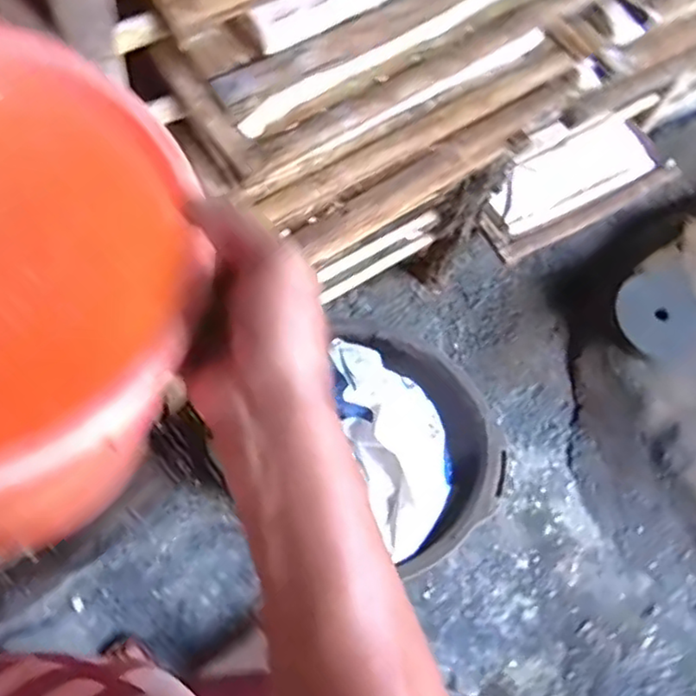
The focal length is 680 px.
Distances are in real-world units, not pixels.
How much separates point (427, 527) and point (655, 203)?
1120 mm

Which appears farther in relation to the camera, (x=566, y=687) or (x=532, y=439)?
(x=532, y=439)

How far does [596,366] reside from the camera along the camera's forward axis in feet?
5.090

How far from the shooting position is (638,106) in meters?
1.618

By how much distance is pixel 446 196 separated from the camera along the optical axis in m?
1.328

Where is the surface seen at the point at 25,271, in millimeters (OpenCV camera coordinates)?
(-173, -41, 366)

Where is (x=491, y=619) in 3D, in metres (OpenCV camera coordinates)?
(0.294, 0.555, 1.367)

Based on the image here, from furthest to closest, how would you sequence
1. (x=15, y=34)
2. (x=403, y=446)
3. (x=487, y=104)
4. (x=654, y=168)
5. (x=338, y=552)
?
(x=654, y=168)
(x=403, y=446)
(x=487, y=104)
(x=15, y=34)
(x=338, y=552)

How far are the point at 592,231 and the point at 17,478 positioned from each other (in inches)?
66.27

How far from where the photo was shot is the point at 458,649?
4.384ft

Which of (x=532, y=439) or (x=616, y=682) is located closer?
(x=616, y=682)

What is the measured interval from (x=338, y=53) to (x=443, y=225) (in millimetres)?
687

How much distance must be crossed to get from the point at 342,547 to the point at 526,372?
52.15 inches

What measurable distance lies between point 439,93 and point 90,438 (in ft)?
2.419

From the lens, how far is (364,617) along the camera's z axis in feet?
1.009

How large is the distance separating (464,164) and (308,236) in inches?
10.76

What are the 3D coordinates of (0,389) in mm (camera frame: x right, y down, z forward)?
(-178, 21, 347)

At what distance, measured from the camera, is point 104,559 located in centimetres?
130.3

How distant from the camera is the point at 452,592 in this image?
4.512ft

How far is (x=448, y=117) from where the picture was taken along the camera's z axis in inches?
35.26

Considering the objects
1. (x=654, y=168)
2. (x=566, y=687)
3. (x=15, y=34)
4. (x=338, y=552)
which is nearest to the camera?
(x=338, y=552)

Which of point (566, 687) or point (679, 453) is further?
point (679, 453)

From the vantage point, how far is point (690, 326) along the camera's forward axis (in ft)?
4.927
